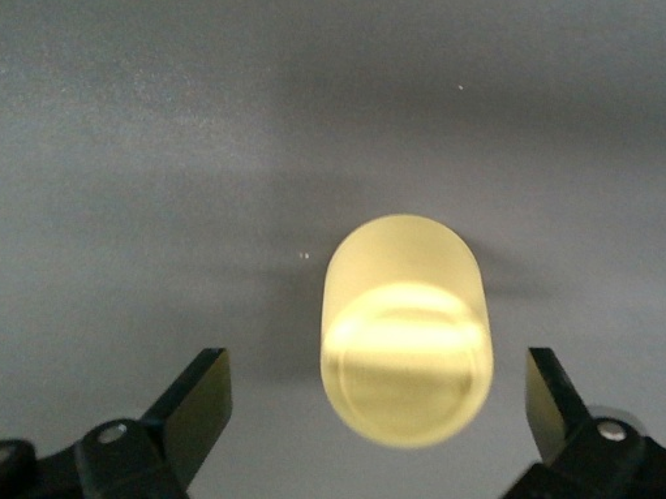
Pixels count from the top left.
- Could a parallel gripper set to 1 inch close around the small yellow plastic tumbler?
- no
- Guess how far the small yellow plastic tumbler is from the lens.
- about 6.1 inches
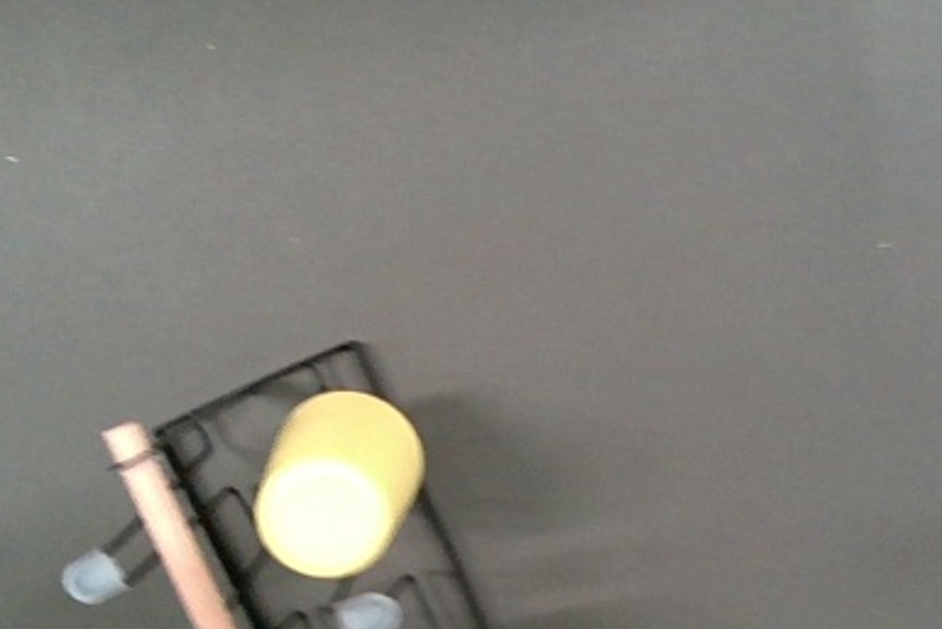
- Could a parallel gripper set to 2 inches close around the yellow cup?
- no
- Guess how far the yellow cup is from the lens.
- about 16.2 inches
